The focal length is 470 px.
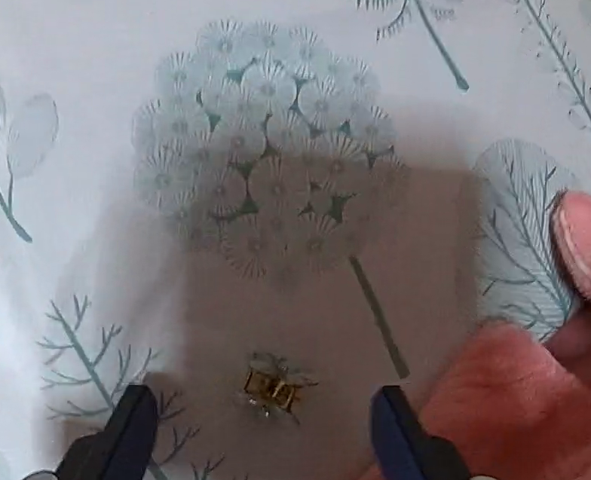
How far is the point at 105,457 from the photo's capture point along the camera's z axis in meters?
0.08

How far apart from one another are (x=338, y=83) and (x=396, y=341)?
3.50 inches

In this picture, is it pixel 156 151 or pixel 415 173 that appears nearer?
pixel 156 151

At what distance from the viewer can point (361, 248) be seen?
0.485 ft

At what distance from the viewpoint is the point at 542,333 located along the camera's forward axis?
172mm

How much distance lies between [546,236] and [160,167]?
156 millimetres

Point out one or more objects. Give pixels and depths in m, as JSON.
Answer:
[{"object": "tiny gold earring", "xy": [274, 391], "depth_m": 0.132}]

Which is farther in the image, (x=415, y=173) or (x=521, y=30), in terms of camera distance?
(x=521, y=30)

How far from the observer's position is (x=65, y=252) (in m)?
0.12

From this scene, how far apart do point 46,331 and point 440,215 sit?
134 mm

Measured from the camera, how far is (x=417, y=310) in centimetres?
15.2

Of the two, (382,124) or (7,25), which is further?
(382,124)

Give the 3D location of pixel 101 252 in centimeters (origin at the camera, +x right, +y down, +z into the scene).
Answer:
(-5.3, 0.3, 12.0)

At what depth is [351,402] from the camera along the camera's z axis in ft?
0.46

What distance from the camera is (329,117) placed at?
0.493 feet

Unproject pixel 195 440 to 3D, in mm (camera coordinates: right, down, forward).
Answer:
(-28, 57, 122)

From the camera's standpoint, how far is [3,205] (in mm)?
112

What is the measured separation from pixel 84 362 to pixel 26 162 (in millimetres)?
60
